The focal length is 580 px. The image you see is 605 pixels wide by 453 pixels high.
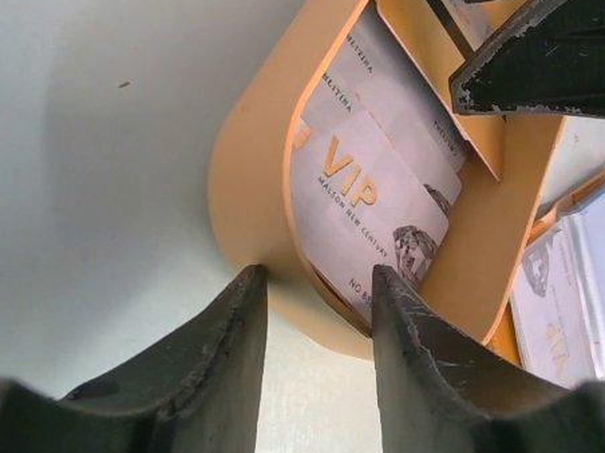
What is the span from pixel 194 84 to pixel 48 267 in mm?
64

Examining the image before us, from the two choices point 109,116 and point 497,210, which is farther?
point 497,210

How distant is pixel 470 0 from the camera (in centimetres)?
22.7

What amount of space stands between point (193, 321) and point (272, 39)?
0.360ft

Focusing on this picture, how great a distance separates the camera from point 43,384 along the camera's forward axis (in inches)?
5.43

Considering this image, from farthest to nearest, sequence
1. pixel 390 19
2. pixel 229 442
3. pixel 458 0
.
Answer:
pixel 458 0 → pixel 390 19 → pixel 229 442

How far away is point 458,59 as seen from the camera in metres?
0.214

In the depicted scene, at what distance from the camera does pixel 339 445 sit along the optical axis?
196mm

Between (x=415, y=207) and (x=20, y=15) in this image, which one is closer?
(x=20, y=15)

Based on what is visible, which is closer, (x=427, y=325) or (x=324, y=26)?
(x=427, y=325)

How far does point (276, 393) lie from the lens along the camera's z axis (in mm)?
180

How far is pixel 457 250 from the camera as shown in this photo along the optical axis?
20.6 cm

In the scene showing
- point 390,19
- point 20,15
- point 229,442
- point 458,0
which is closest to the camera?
point 229,442

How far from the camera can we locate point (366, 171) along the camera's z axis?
18.7cm

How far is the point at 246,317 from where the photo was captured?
0.359 ft

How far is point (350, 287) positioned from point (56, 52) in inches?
4.15

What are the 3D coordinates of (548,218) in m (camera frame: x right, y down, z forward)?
(0.122, -0.004, 0.280)

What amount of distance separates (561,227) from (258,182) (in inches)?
7.84

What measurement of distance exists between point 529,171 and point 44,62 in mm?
163

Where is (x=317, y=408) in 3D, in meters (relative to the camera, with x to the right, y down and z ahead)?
(0.005, 0.059, 0.190)

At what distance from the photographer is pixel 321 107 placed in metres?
0.175

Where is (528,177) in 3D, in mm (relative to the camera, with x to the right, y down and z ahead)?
(83, -18, 208)

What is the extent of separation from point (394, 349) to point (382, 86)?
119mm
